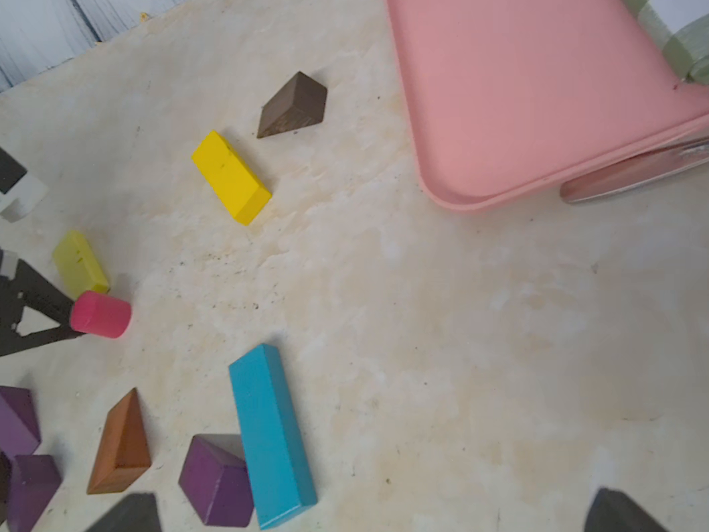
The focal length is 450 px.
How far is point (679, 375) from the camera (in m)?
0.184
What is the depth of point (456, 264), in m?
0.246
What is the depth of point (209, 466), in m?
0.261
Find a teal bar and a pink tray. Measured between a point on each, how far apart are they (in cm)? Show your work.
Teal bar: pixel (280, 478), depth ≈ 23.7 cm
Pink tray: pixel (543, 90), depth ≈ 25.2 cm
Gap across the image ≈ 24.2 cm
Depth gap = 25.2 − 23.7 = 1.5 cm
Total distance = √(gap across the image² + depth gap²) = √(24.2² + 1.5²) = 24.2 cm
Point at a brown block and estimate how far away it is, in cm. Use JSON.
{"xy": [124, 445], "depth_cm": 30.1}
